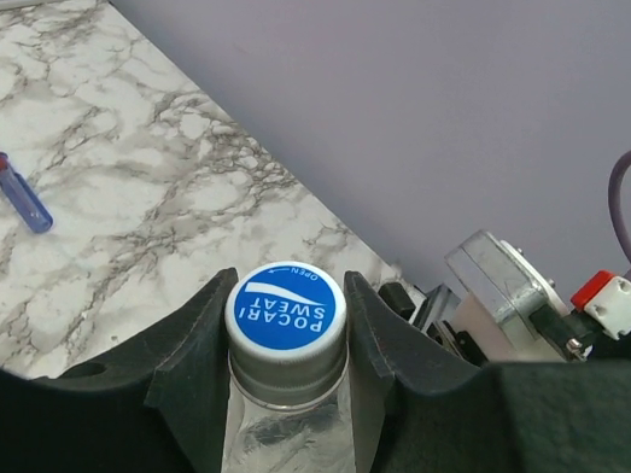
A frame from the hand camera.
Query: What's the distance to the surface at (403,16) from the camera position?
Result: 57.9 centimetres.
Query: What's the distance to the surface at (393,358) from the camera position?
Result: 8.1 centimetres.
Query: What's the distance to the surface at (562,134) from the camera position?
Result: 56.5 centimetres.
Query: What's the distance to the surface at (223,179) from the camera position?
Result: 65.8 centimetres.
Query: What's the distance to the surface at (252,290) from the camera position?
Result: 11.8 centimetres.
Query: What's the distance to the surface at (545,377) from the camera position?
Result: 3.5 centimetres.
